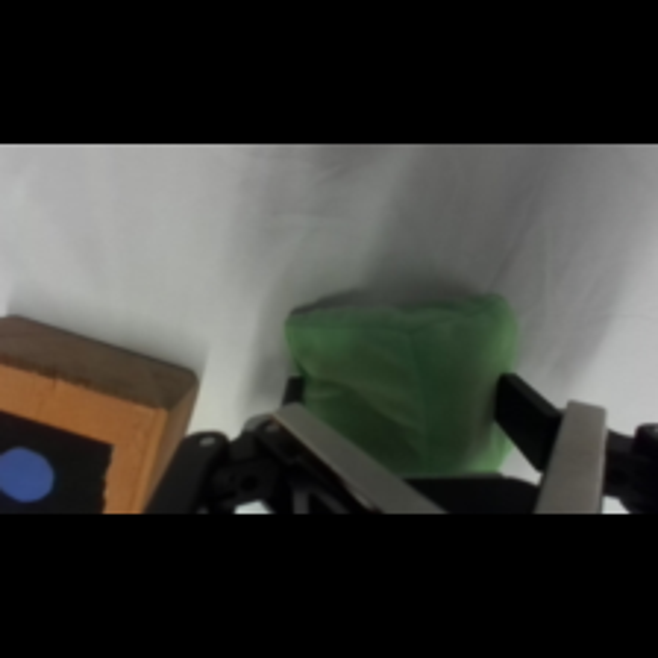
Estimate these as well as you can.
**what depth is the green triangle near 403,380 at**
116 millimetres

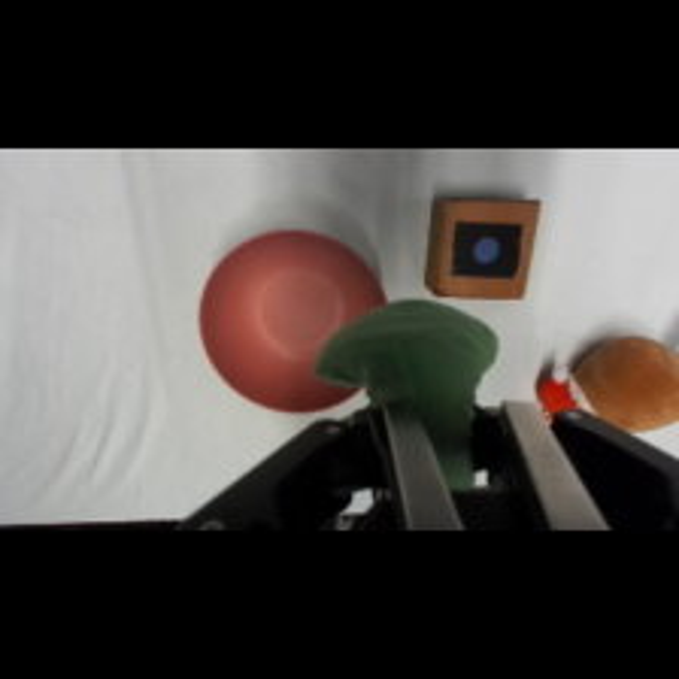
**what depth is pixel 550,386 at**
393 millimetres

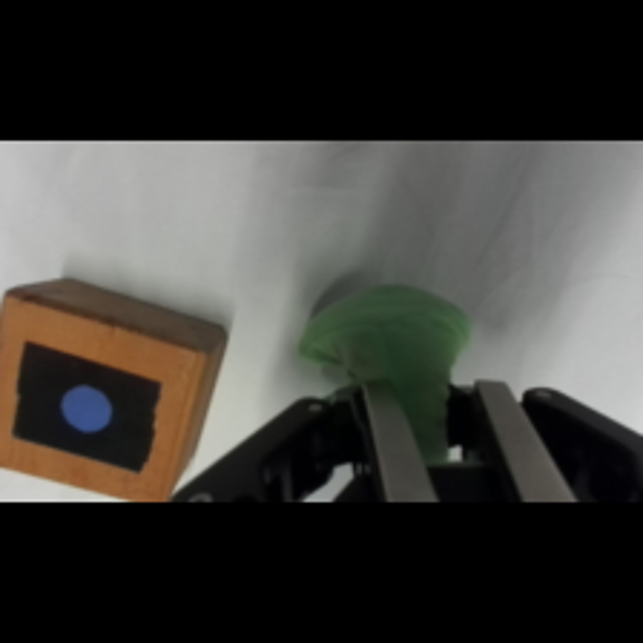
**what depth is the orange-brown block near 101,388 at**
152 millimetres

